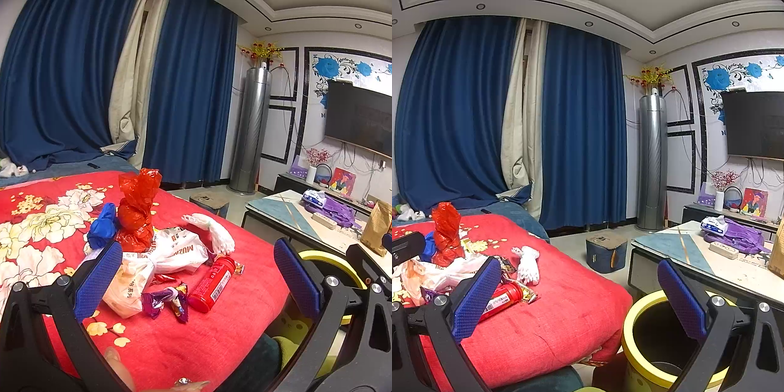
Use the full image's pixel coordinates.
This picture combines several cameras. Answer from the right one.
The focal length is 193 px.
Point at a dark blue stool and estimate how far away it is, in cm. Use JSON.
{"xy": [606, 254], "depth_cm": 136.6}
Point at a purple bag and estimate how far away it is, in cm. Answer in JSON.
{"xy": [738, 235], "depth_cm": 75.8}
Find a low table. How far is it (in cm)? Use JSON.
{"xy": [722, 269], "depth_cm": 57.0}
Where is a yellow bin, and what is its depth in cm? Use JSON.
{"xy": [647, 351], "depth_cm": 38.5}
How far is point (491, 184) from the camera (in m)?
1.724
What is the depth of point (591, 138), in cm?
211.5
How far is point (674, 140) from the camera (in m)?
2.236
